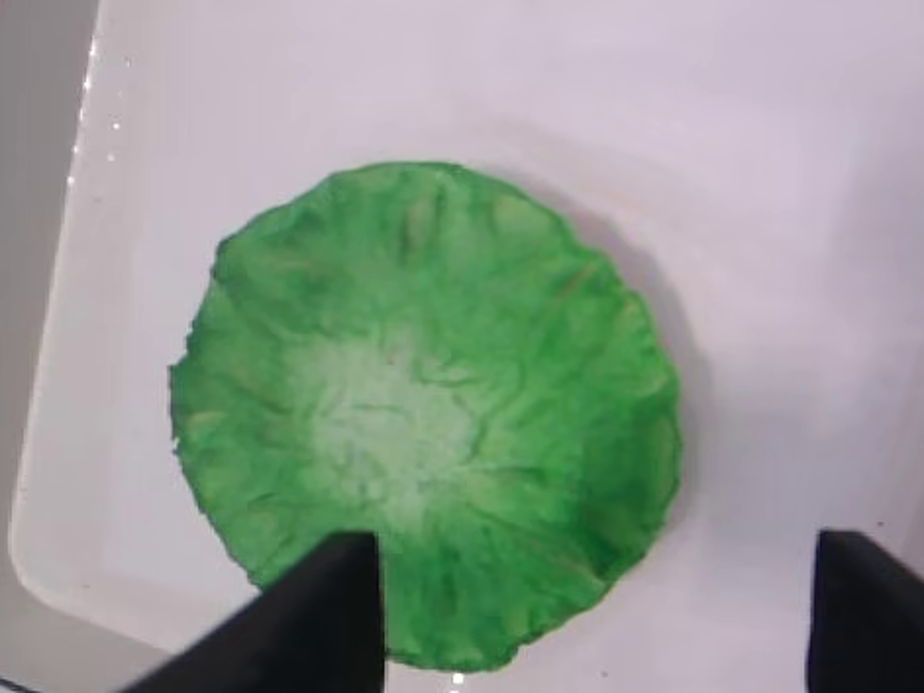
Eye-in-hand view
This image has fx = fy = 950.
What width must the gripper clear to close on the lettuce located at 416,368 (centimeters)? Just the number. 11.6
How far away from the viewer does the lettuce located at 416,368 sit (centimeters)? Just the number. 22.2
